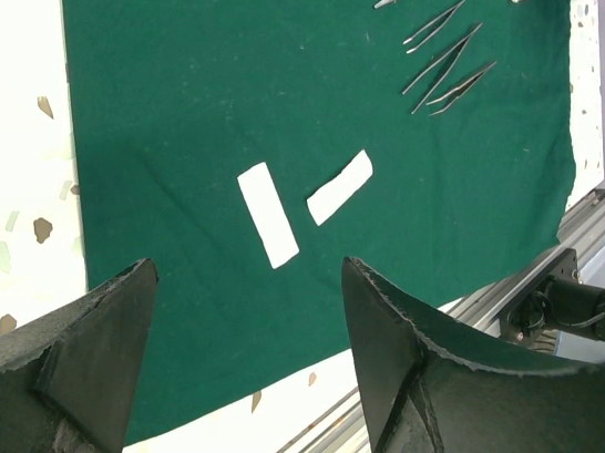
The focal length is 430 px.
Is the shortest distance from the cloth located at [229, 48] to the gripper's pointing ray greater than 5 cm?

nope

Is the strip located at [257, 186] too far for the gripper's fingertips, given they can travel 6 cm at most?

yep

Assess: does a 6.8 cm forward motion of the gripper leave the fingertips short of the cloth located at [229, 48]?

yep

